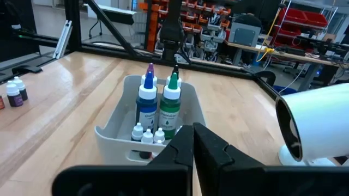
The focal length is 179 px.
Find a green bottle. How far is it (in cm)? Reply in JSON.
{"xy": [170, 106], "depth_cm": 28.9}
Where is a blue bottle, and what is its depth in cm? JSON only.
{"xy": [147, 103], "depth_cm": 27.8}
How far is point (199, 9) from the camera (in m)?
2.03
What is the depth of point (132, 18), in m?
2.54
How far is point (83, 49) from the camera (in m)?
0.68
